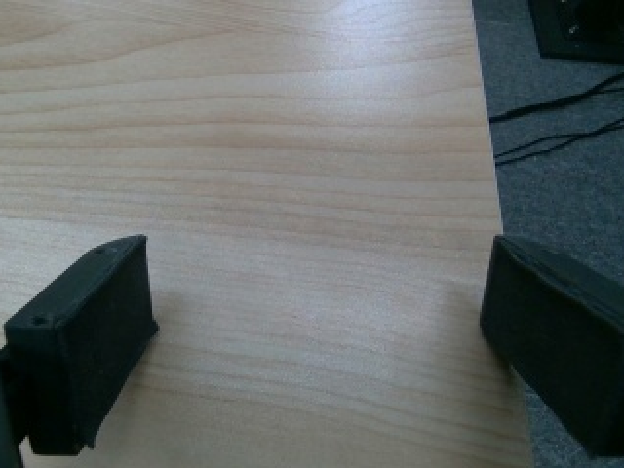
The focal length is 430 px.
Compare the depth of the point at (x=552, y=102) and the point at (x=201, y=114). Which is farther? Reply in plain English.
Answer:
The farther one is the point at (x=552, y=102).
What's the camera depth reading for the point at (x=595, y=182)? Reply in plain English.
Answer:
The camera is 103.7 cm from the point at (x=595, y=182).
What is the depth value of the point at (x=114, y=201)? Reply in plain English.
Answer:
About 11.6 cm.
